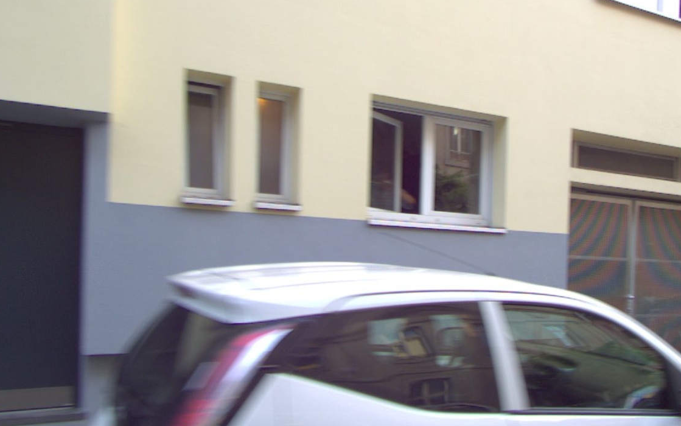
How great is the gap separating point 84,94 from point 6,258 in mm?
1357

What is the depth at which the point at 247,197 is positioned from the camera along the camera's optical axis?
17.1ft

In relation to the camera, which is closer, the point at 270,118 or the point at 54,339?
the point at 54,339

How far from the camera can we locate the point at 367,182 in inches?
267

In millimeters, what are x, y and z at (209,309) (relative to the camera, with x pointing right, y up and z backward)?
(-439, -311, -1996)

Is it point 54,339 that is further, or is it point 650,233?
point 650,233

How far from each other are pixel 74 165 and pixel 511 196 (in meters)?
4.26

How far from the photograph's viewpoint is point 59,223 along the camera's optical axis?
4.79m

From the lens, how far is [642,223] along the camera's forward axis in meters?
7.78

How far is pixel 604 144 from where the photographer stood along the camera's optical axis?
25.2ft

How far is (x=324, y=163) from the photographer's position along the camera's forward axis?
219 inches

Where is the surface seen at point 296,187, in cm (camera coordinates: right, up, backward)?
(-39, 22, -544)

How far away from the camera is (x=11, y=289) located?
4604mm

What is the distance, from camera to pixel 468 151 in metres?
6.97

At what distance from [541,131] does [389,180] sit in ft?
5.88

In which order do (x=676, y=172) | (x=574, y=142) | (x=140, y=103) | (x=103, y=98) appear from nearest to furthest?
(x=103, y=98), (x=140, y=103), (x=574, y=142), (x=676, y=172)

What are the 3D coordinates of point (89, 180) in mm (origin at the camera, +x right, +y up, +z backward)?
(-1921, 229, -4687)

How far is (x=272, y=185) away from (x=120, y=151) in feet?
4.62

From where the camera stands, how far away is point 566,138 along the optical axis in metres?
7.31

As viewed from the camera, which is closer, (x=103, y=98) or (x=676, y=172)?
(x=103, y=98)

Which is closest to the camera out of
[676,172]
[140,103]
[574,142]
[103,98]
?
[103,98]

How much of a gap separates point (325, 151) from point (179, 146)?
1278 mm

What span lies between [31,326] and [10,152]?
4.24 feet
